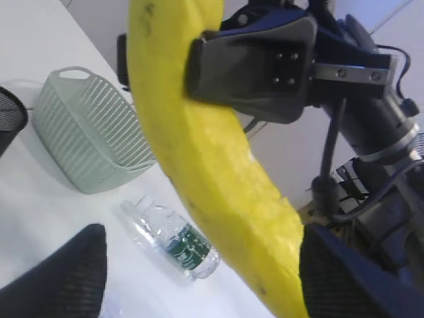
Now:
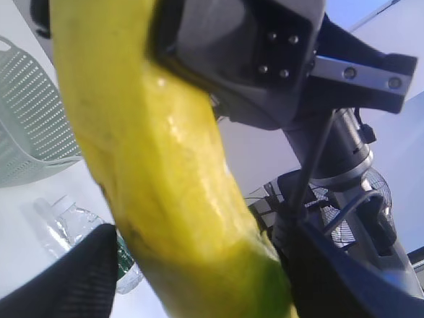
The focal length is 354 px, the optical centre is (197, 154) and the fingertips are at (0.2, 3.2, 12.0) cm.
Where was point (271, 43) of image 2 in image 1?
[279, 60]
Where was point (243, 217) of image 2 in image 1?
[266, 188]
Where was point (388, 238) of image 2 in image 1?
out of view
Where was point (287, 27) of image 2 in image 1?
[287, 49]
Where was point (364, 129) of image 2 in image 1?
[406, 103]
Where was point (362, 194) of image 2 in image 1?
[409, 164]
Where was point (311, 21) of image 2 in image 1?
[305, 42]
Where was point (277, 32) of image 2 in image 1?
[282, 53]
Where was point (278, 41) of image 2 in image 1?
[283, 59]
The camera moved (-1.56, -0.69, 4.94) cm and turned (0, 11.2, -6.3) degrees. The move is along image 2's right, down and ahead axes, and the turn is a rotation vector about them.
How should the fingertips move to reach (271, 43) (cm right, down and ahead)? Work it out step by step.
Match in image 1: (279, 60)
Lens distortion: small
Corrected for the turn = (279, 60) rotated by (0, -11.2, 6.3) degrees = (218, 68)
Disparity in x = 218 - 271 = -53 px
Pixels from centre = 218 - 197 = 21 px
Depth = (focal length * move right - pixels from centre * move ahead) / disparity = (354 * (-1.56) - 21 * 4.94) / (-53) = (-552.24 - 103.74) / (-53) = -655.98 / (-53) = 12.4 cm
Right of the camera = (x - centre x) * depth / focal length = (271 - 197) * 12.4 / 354 = 2.6 cm
Down from the camera = (y - centre y) * depth / focal length = (43 - 154) * 12.4 / 354 = -3.9 cm
Offset = (right, down, depth) - fingertips = (2.6, -3.9, 12.4) - (0.2, 3.2, 12.0) = (2.4, -7.1, 0.4) cm
Is that point where the fingertips would close? no
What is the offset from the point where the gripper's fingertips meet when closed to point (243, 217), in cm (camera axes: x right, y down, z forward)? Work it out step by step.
Match in image 1: (266, 188)
Lens distortion: small
Corrected for the turn = (266, 188) rotated by (0, -11.2, 6.3) degrees = (192, 191)
Disparity in x = 192 - 243 = -51 px
Pixels from centre = 192 - 197 = -5 px
Depth = (focal length * move right - pixels from centre * move ahead) / disparity = (354 * (-1.56) - (-5) * 4.94) / (-51) = (-552.24 - (-24.7)) / (-51) = -527.54 / (-51) = 10.3 cm
Right of the camera = (x - centre x) * depth / focal length = (243 - 197) * 10.3 / 354 = 1.3 cm
Down from the camera = (y - centre y) * depth / focal length = (217 - 154) * 10.3 / 354 = 1.8 cm
Offset = (right, down, depth) - fingertips = (1.3, 1.8, 10.3) - (0.2, 3.2, 12.0) = (1.1, -1.4, -1.7) cm
Is that point where the fingertips would close? no
